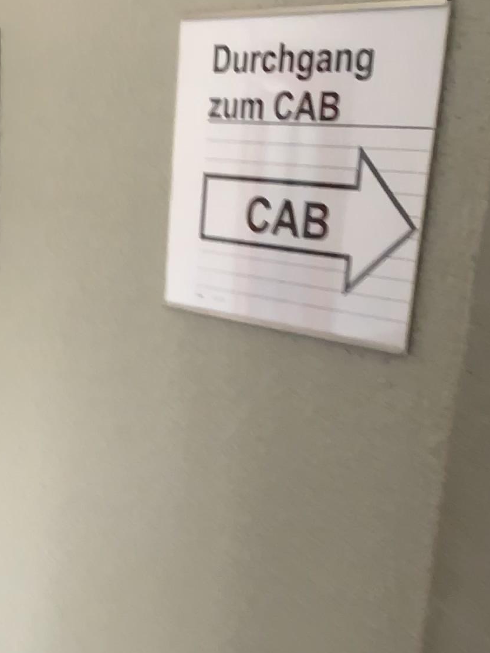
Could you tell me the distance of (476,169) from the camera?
0.57m

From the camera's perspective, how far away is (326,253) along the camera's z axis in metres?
0.64

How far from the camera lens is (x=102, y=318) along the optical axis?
79 centimetres

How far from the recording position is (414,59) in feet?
1.94

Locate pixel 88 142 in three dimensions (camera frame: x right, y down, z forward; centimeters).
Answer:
(-13, -15, 78)

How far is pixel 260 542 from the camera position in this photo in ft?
2.30

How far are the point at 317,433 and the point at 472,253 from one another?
17cm

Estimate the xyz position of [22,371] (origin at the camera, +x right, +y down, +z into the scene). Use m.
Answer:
(-0.20, 0.04, 0.86)

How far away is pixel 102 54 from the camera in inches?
30.0

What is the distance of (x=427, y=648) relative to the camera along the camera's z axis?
58 centimetres

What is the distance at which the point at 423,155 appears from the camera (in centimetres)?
59

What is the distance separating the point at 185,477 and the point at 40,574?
0.74ft

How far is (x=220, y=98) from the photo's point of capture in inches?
26.9

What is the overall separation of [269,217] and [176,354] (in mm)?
139

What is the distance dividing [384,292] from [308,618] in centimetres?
25

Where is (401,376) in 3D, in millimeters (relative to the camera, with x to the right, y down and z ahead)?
(102, 33, 618)
